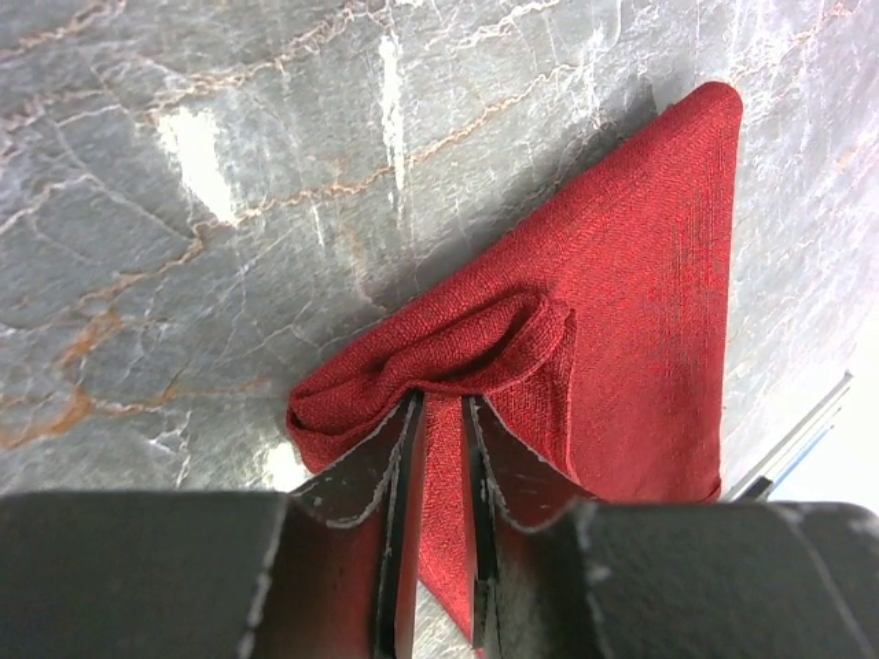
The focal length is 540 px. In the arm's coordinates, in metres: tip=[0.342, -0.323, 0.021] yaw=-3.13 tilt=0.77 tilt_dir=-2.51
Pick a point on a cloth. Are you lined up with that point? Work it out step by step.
Cloth: at (587, 323)
Where the gripper would land if lowered straight down: (441, 399)
Offset right in the picture ≈ 0.066 m
Offset up in the picture ≈ 0.002 m
Picture right, in the arm's axes = (cos(yaw), sin(yaw)) = (cos(-3.13), sin(-3.13)) = (-1.000, -0.012)
Picture up, in the arm's axes = (-sin(yaw), cos(yaw)) = (0.012, -1.000)
Move = offset right * picture right + offset up * picture up = 0.066 * (-1.000, -0.012) + 0.002 * (0.012, -1.000) = (-0.066, -0.003) m
Goal = tip + move = (0.342, -0.323) + (-0.066, -0.003) = (0.276, -0.326) m
Length of the move = sqrt((-0.066)^2 + (-0.003)^2) = 0.066 m
Lined up (within 0.02 m)? 0.066 >= 0.02, so no
